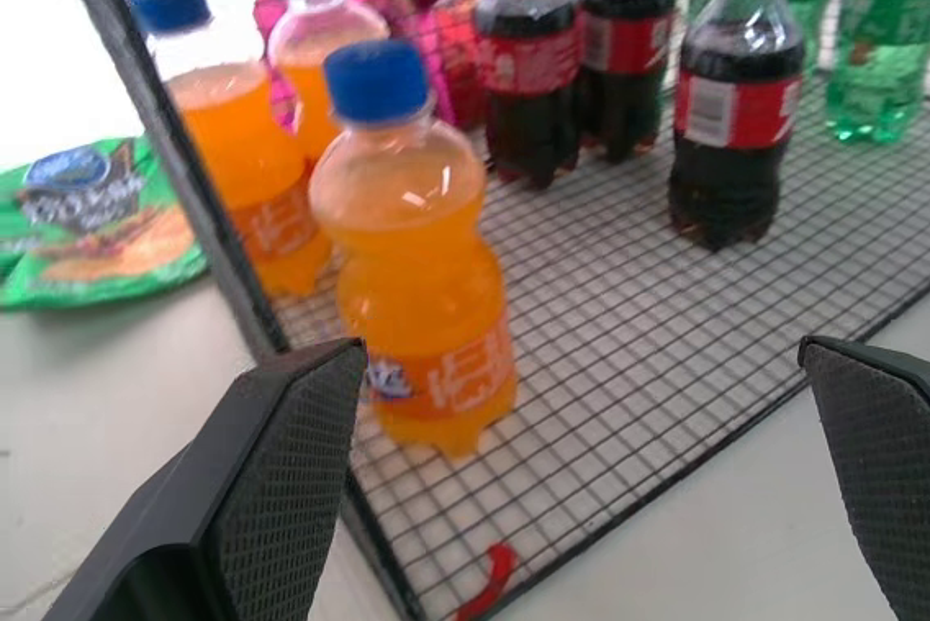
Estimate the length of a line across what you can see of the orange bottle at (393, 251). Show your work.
True size ≈ 4.8 cm
Opposite edges: (340, 261), (482, 237)
Size in pixels = √((482 - 340)² + (261 - 237)²) = 144 px
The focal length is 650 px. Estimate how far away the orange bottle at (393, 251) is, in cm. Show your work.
Distance from the camera = focal length · true size / size in pixels = 650 · 4.8 / 144 = 21.7 cm
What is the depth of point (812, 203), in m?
0.385
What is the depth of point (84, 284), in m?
0.351
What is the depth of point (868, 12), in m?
0.381
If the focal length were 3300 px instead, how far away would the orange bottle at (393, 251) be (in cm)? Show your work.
Distance from the camera = focal length · true size / size in pixels = 3300 · 4.8 / 144 = 110.0 cm
